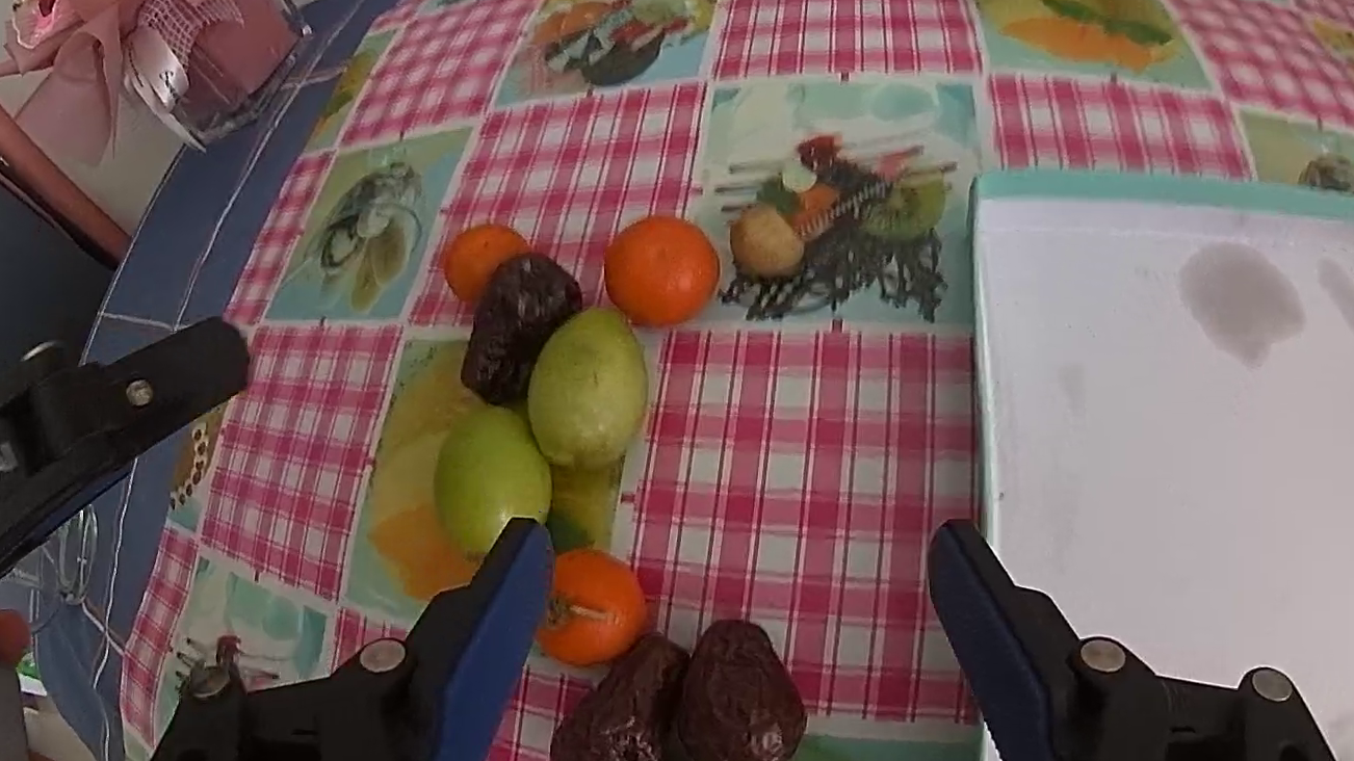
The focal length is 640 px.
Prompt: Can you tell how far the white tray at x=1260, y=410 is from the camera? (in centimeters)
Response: 16.6 cm

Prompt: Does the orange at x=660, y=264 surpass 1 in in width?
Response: yep

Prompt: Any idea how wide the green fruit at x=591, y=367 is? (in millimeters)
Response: 36 mm

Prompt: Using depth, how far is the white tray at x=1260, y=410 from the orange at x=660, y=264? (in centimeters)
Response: 21.6 cm

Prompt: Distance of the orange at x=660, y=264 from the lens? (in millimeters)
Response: 205 mm

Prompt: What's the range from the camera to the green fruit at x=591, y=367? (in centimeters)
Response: 18.9 cm

